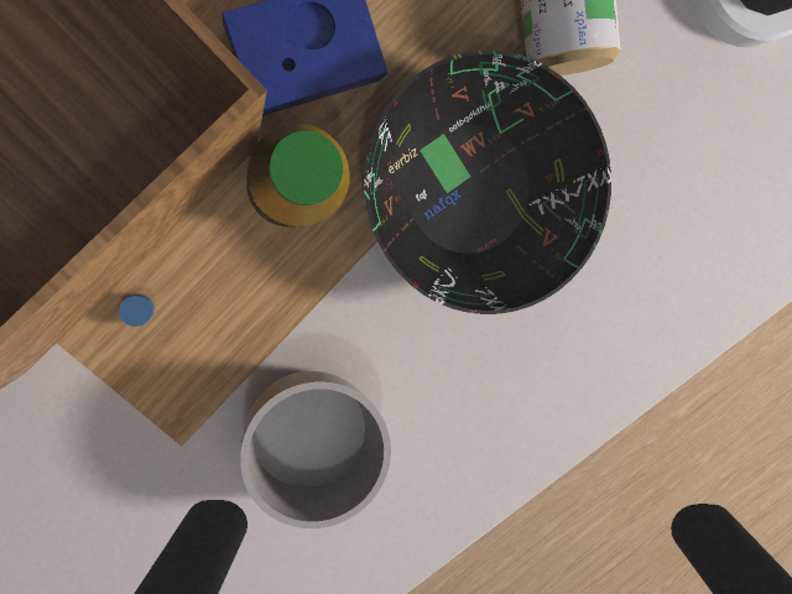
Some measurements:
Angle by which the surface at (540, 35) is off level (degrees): 67
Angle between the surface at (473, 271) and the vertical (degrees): 43
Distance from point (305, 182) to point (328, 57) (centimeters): 13
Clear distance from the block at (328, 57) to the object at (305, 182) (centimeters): 2
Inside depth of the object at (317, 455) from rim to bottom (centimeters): 4
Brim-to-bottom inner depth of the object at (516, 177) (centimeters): 4
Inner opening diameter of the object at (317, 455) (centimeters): 7
